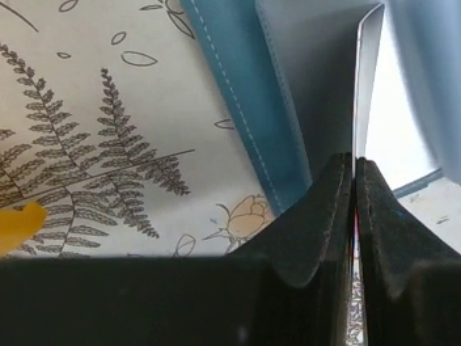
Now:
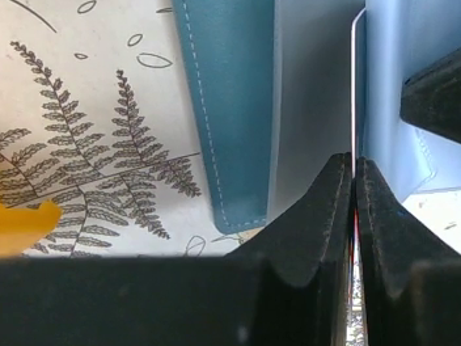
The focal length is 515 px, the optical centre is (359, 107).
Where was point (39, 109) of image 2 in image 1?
[23, 109]
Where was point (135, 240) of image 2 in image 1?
[124, 240]
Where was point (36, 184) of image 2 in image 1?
[21, 185]
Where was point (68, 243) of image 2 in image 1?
[57, 243]
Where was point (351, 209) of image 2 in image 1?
on the gripper
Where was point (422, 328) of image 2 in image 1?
on the gripper
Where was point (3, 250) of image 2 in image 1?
out of view
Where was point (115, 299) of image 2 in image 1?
on the gripper
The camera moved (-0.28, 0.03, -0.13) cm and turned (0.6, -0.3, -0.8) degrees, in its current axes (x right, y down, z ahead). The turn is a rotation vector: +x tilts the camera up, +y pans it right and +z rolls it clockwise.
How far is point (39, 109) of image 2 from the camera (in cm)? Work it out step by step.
Same point in image 1: (23, 109)
Lens distortion: too large to triangulate
Depth: about 15.2 cm
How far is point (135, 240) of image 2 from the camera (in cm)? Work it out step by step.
Same point in image 1: (124, 240)
Lens distortion: small
Corrected for the turn = (124, 240) rotated by (-0.6, 0.3, 0.8) degrees = (125, 242)
Disparity in x = 125 - 135 = -10 px
Pixels from centre = 125 - 359 = -234 px
Depth = (focal length * move right - pixels from centre * move ahead) / disparity = (515 * (-0.28) - (-234) * (-0.13)) / (-10) = (-144.2 - 30.42) / (-10) = -174.62 / (-10) = 17.5 cm
